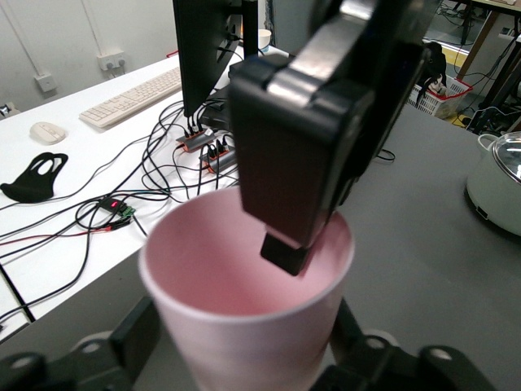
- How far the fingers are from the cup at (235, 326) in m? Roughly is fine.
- 0.08 metres
